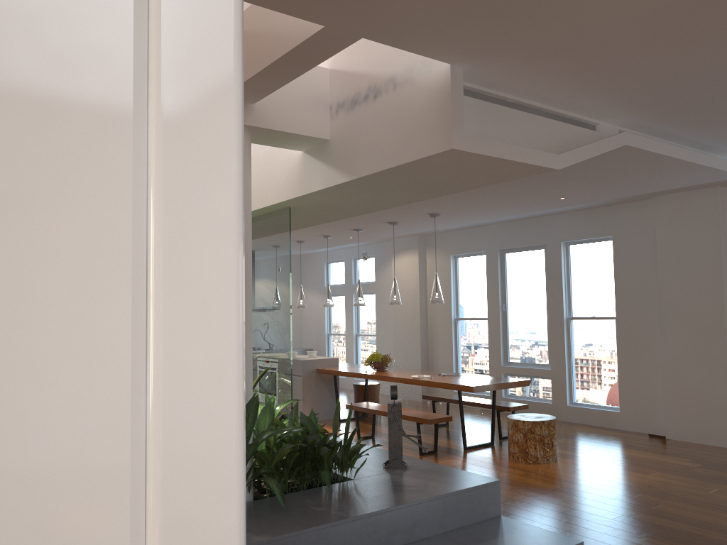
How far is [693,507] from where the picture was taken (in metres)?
4.55

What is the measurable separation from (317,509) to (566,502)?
2.22 m

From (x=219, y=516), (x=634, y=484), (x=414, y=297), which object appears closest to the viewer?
(x=219, y=516)

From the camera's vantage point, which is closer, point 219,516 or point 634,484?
point 219,516

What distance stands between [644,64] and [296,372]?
247 inches

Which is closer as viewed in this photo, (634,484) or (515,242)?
(634,484)

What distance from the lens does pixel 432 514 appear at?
3630 millimetres

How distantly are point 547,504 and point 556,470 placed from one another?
1.04 metres

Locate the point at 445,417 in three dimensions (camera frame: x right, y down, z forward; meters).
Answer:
(0.82, 1.46, 6.32)

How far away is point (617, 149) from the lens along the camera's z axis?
4292mm

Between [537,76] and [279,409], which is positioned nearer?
[537,76]

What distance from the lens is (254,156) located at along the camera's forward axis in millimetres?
4995

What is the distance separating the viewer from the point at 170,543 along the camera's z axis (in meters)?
0.18

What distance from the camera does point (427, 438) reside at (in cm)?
718

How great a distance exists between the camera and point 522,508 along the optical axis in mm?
4587

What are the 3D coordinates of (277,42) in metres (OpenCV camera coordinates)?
(-0.43, -1.15, 3.13)

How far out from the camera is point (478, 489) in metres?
3.86

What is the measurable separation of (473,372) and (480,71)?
6842 millimetres

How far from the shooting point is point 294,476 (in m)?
3.94

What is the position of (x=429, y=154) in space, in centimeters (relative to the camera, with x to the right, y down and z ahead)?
(35, -63, 334)

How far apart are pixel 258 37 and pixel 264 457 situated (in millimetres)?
2334

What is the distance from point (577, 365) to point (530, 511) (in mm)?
3953

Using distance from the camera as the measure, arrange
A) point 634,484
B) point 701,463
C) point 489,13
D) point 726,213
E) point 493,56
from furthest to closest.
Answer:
point 726,213
point 701,463
point 634,484
point 493,56
point 489,13
